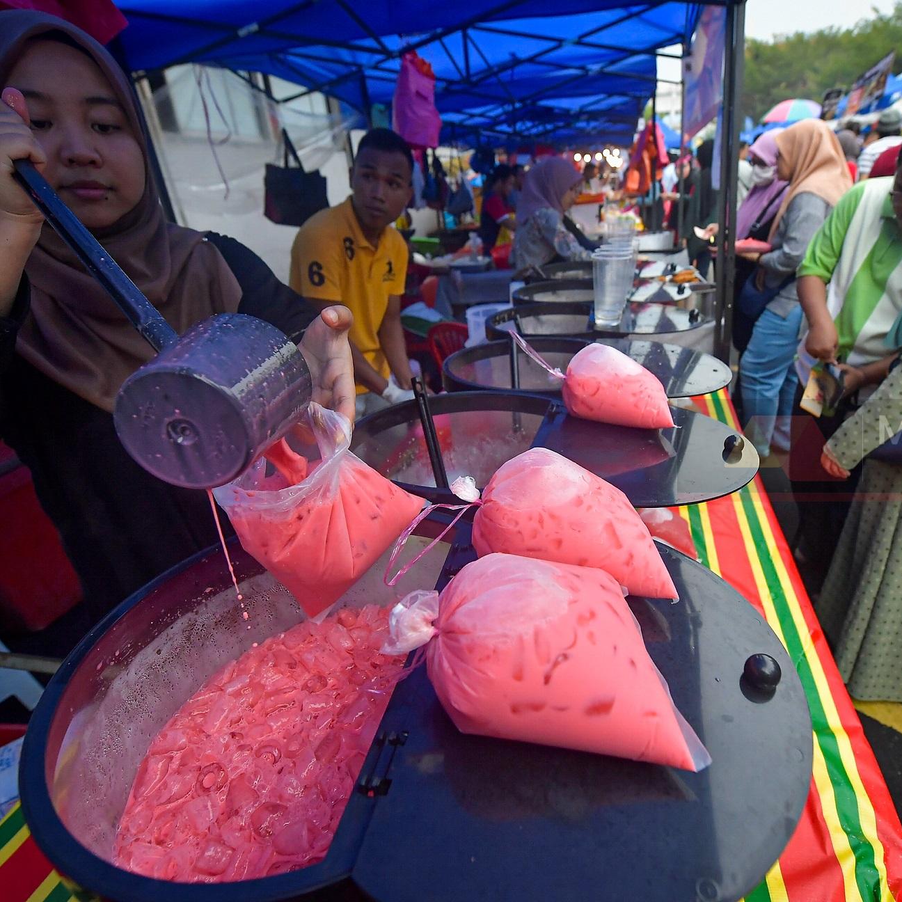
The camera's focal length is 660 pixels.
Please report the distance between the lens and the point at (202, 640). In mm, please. 667mm
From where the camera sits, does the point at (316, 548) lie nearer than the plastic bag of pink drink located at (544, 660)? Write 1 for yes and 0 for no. 0
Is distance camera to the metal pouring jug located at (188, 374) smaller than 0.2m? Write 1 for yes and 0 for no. 0
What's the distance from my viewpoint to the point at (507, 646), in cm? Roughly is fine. 48cm
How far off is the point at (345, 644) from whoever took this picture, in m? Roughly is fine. 0.69m
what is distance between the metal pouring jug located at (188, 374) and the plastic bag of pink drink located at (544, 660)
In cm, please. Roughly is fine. 32cm
